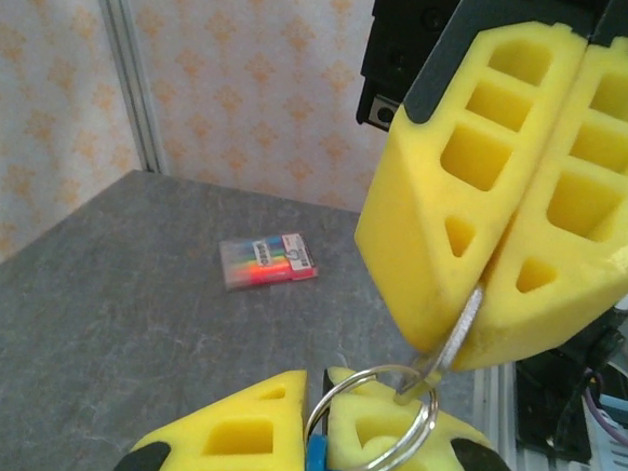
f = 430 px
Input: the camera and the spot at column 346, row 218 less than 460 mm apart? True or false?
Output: false
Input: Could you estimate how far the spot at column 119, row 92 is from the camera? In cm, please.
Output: 82.2 cm
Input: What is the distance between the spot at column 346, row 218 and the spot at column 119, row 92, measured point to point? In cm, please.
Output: 50.7 cm
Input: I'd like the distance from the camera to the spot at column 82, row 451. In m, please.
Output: 0.425 m
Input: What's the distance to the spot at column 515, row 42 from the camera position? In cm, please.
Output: 8.0 cm
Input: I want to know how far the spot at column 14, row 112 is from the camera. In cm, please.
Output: 63.7 cm
